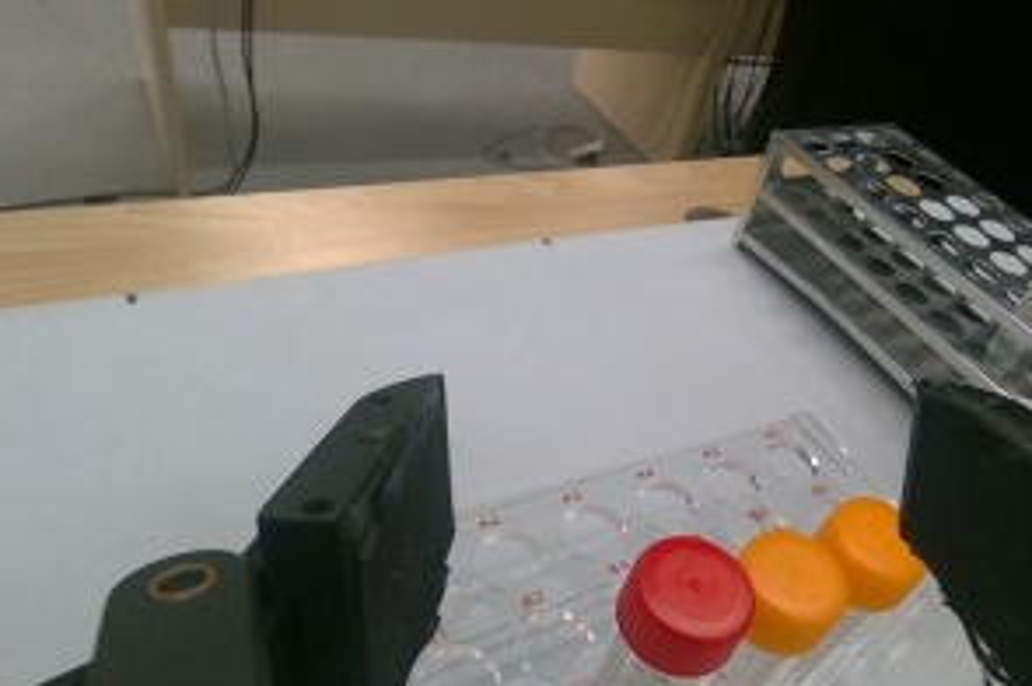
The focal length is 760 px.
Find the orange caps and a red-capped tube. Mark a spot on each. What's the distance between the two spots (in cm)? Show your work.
Orange caps: pixel (830, 568), depth ≈ 13.9 cm
Red-capped tube: pixel (683, 607), depth ≈ 11.8 cm
Gap in the image plane ≈ 2.9 cm
Depth gap = 13.9 − 11.8 = 2.1 cm
Straight-line distance = √(gap in the image plane² + depth gap²) = √(2.9² + 2.1²) = 3.6 cm
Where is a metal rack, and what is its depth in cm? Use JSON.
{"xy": [981, 246], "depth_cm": 36.4}
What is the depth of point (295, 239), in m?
0.40
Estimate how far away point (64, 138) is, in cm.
155.9
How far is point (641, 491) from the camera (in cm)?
21.3
